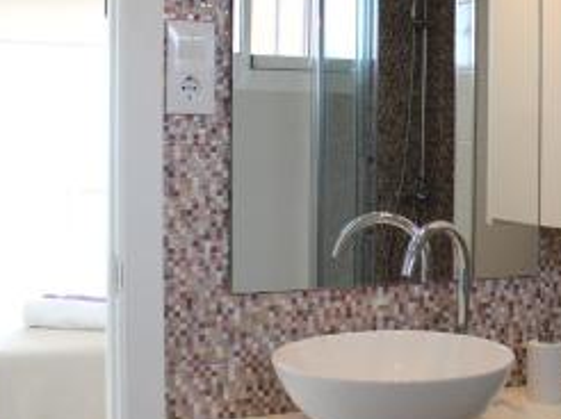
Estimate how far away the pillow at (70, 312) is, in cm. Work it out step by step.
Opposite edges: (23, 312), (107, 315)
Actual size ~ 33.6 cm
Apparent size = sqrt((107 - 23)**2 + (315 - 312)**2) = 84 px
Focal length ~ 910 px
Depth = focal length * actual size / apparent size = 910 * 33.6 / 84 = 364.0 cm
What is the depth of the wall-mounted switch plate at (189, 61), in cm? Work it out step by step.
Opposite edges: (191, 20), (189, 115)
Actual size ~ 18.7 cm
Apparent size = sqrt((191 - 189)**2 + (115 - 20)**2) = 95 px
Depth = focal length * actual size / apparent size = 910 * 18.7 / 95 = 179.1 cm
